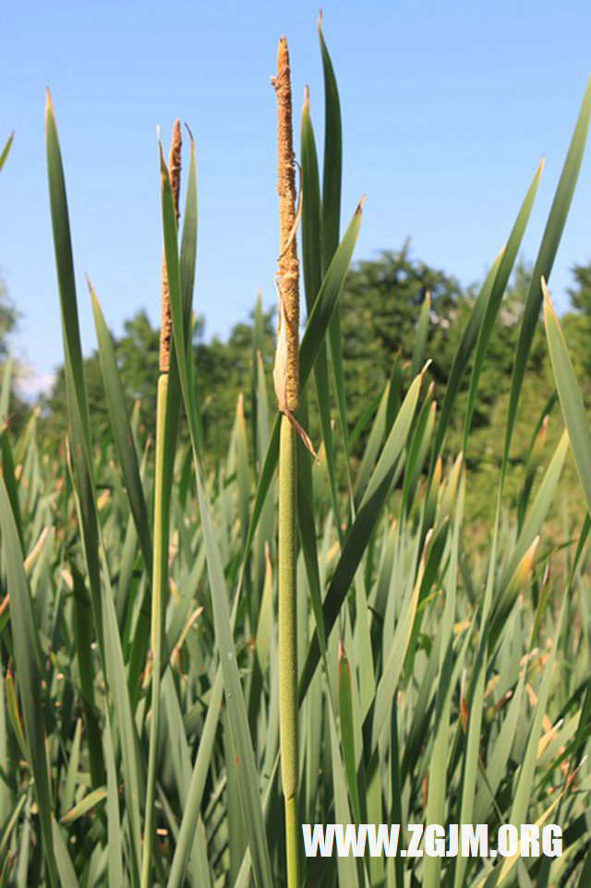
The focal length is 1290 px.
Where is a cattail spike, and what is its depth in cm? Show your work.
Position in the image: (286, 245)
Endpoints: (283, 37), (289, 408)
Span in the image = sqrt((289 - 283)**2 + (408 - 37)**2) = 371 px
True span ~ 20.1 cm
Depth = focal length * true span / span in the image = 1290 * 20.1 / 371 = 69.9 cm
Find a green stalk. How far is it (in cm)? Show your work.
Position in the image: (286, 641)
Endpoints: (283, 415), (290, 884)
Span in the image = sqrt((290 - 283)**2 + (884 - 415)**2) = 469 px
True span ~ 25.5 cm
Depth = focal length * true span / span in the image = 1290 * 25.5 / 469 = 70.1 cm
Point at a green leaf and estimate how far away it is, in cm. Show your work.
Position in the image: (363, 526)
Endpoints: (299, 698), (421, 374)
Span in the image = sqrt((421 - 299)**2 + (698 - 374)**2) = 346 px
True span ~ 20.3 cm
Depth = focal length * true span / span in the image = 1290 * 20.3 / 346 = 75.7 cm
